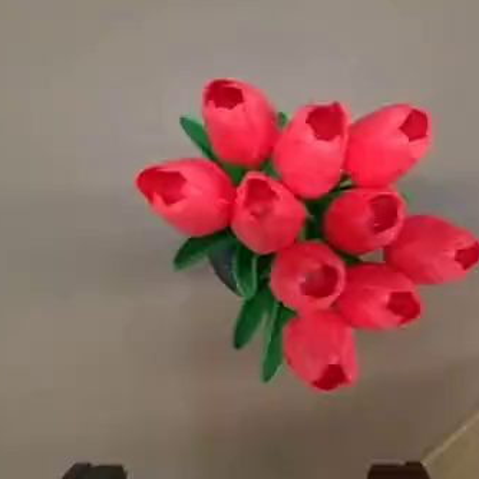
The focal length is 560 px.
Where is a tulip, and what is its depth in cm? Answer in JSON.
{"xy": [389, 138], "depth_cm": 23.8}
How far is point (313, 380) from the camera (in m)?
0.249
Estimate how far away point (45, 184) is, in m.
0.552
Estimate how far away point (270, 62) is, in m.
0.534
